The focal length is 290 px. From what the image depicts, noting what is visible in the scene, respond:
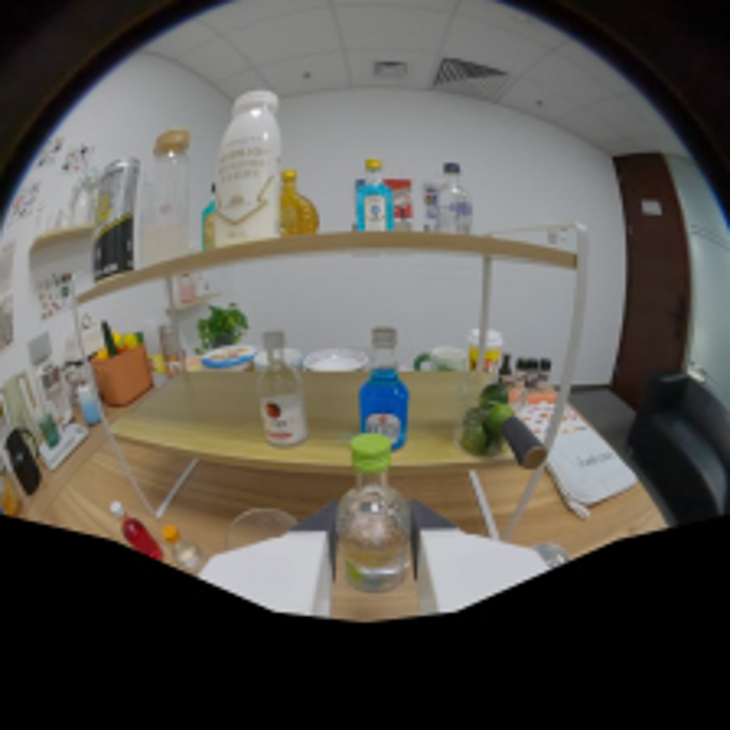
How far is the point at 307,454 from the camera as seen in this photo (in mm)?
229

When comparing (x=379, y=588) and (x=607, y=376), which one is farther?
(x=607, y=376)

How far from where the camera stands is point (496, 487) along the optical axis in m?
0.372

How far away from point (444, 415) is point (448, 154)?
2.092 m

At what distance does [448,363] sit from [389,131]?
189.9 centimetres

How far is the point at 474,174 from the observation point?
159.6cm

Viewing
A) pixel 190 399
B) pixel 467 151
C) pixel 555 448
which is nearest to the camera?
pixel 190 399

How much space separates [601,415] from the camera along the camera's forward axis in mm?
1745

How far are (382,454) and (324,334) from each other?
201.9 cm

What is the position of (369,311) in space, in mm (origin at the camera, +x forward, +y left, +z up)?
(2007, -33, 399)

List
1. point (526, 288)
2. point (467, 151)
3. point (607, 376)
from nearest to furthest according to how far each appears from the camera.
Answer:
point (467, 151) → point (526, 288) → point (607, 376)

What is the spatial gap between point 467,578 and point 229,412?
0.298 m

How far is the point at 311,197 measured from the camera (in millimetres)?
1719

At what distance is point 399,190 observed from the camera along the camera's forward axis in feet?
5.499

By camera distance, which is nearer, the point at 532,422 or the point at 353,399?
the point at 353,399

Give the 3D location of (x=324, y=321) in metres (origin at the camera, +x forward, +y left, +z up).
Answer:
(2.043, 0.298, 0.335)

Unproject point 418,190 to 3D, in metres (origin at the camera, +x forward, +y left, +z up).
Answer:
(1.678, -0.371, 1.225)

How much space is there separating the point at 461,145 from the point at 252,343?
223.5cm

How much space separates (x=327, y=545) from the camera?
0.093 metres

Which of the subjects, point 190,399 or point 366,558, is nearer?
point 366,558

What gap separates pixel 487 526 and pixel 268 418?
0.993ft

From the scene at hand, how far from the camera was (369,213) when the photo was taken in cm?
25.3

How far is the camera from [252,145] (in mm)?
144
